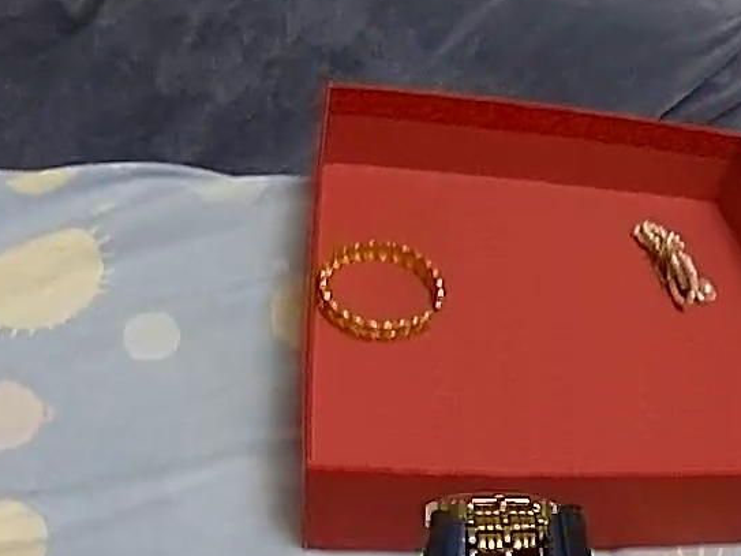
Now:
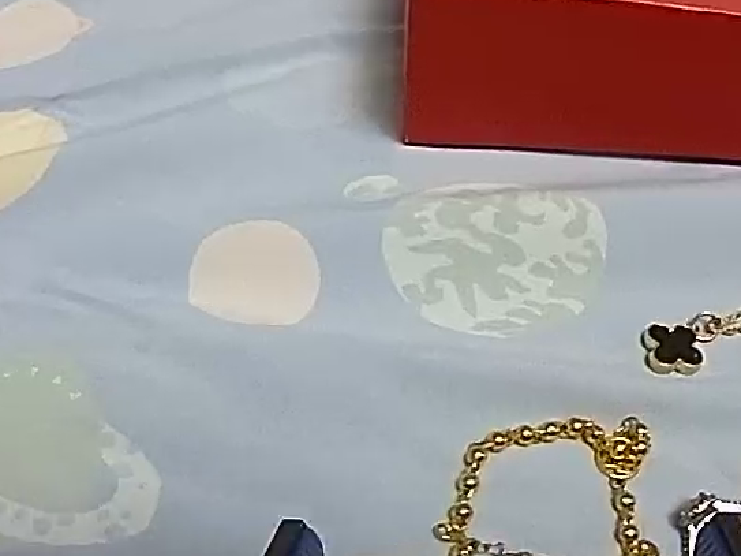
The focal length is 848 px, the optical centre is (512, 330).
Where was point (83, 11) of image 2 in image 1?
[46, 398]
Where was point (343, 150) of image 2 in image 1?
[258, 555]
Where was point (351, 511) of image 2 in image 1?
out of view
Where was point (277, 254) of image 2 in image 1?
out of view
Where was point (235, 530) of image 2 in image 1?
out of view
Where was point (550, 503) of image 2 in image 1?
out of view
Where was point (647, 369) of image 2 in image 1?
out of view
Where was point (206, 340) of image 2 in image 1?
out of view
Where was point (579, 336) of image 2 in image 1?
out of view
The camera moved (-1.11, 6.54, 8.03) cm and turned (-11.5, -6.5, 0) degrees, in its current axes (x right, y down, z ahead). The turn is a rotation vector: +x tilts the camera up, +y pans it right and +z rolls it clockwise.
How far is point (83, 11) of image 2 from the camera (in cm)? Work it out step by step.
In image 1: (46, 398)
Lens distortion: too large to triangulate
Estimated depth ≈ 22.8 cm
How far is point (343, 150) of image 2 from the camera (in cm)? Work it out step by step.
In image 1: (258, 555)
Lens distortion: too large to triangulate
Estimated depth ≈ 20.9 cm
